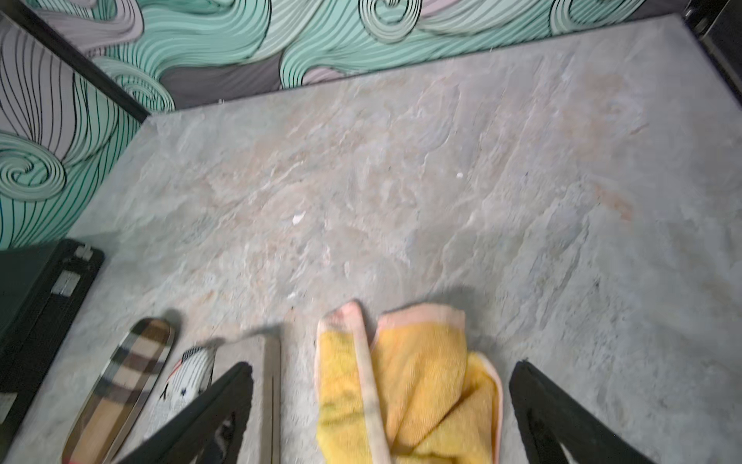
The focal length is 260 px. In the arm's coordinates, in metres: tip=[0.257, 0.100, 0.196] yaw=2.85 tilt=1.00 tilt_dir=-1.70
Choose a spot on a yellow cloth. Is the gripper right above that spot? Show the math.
Yellow cloth: at (410, 397)
Going straight down, the gripper lands at: (428, 385)
Gap right in the picture ≈ -0.017 m
Gap up in the picture ≈ -0.009 m
Picture right, in the arm's axes = (cos(yaw), sin(yaw)) = (cos(2.85), sin(2.85)) = (-0.958, 0.287)
Picture up, in the arm's axes = (-sin(yaw), cos(yaw)) = (-0.287, -0.958)
Move = gap right × picture right + gap up × picture up = -0.017 × (-0.958, 0.287) + (-0.009) × (-0.287, -0.958) = (0.019, 0.004) m
New position = tip + move = (0.257, 0.100) + (0.019, 0.004) = (0.276, 0.104) m
Distance to move = √(0.019² + 0.004²) = 0.019 m
Lined up (within 0.02 m)? 0.019 < 0.02, so yes
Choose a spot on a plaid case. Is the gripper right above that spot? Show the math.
Plaid case: at (125, 384)
Going straight down, the gripper lands at: (428, 385)
Gap right in the picture ≈ -0.366 m
Gap up in the picture ≈ -0.001 m
Picture right, in the arm's axes = (cos(yaw), sin(yaw)) = (cos(2.85), sin(2.85)) = (-0.958, 0.287)
Picture up, in the arm's axes = (-sin(yaw), cos(yaw)) = (-0.287, -0.958)
Move = gap right × picture right + gap up × picture up = -0.366 × (-0.958, 0.287) + (-0.001) × (-0.287, -0.958) = (0.351, -0.104) m
New position = tip + move = (0.257, 0.100) + (0.351, -0.104) = (0.608, -0.004) m
Distance to move = √(0.351² + (-0.104)²) = 0.366 m
Lined up (within 0.02 m)? 0.366 ≥ 0.02, so no
